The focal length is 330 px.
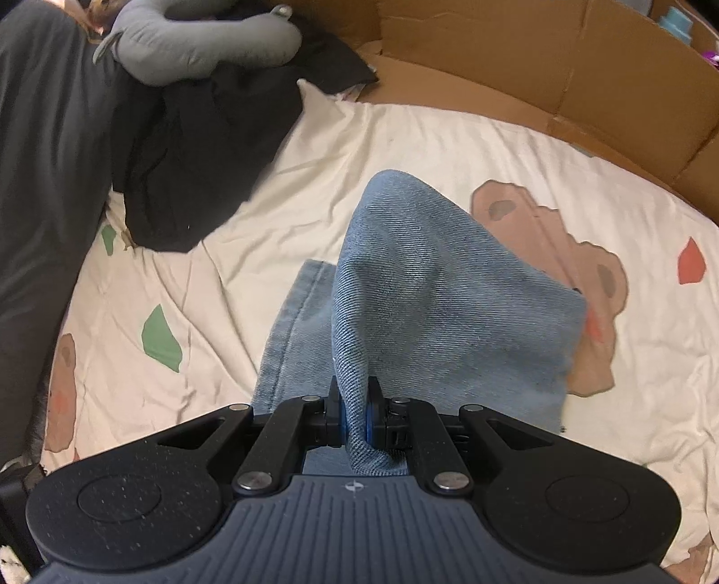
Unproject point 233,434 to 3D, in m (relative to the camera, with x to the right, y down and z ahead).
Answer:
(-0.031, 0.032, 0.074)

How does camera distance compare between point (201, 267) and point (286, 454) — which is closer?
point (286, 454)

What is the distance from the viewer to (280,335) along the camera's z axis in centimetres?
25.2

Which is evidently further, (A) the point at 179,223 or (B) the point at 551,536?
(A) the point at 179,223

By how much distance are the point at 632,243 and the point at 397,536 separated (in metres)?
0.388

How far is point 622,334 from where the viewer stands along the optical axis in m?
0.253

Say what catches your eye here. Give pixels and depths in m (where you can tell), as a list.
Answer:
- jeans (441, 306)
- grey neck pillow (198, 50): 0.260 m

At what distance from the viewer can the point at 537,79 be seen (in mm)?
328

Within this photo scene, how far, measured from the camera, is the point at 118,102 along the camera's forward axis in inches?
11.28

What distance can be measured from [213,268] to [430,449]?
314 mm

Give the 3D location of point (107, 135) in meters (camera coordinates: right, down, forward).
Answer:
(-0.334, -0.227, 0.303)

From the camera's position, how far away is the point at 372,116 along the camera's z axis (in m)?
0.346

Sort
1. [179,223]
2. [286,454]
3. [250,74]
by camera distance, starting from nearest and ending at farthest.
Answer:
1. [286,454]
2. [250,74]
3. [179,223]

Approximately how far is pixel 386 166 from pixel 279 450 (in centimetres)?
32.9

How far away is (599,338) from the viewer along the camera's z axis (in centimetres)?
25.6

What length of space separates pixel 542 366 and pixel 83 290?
1.878ft

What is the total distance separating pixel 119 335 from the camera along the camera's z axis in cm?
33.5

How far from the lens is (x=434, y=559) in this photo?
0.039 m
